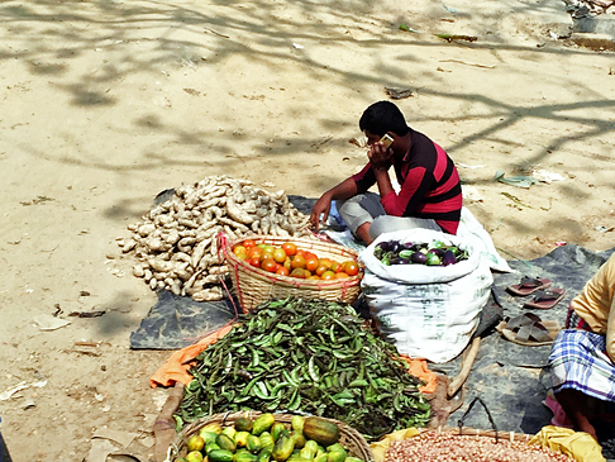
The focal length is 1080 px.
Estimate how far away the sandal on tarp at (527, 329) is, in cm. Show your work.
Edges: (500, 322), (555, 338)
True size ≈ 29.2 cm
Size in the image = √((555 - 500)² + (338 - 322)²) = 57 px
Depth = focal length · true size / size in the image = 1080 · 29.2 / 57 = 553.3 cm
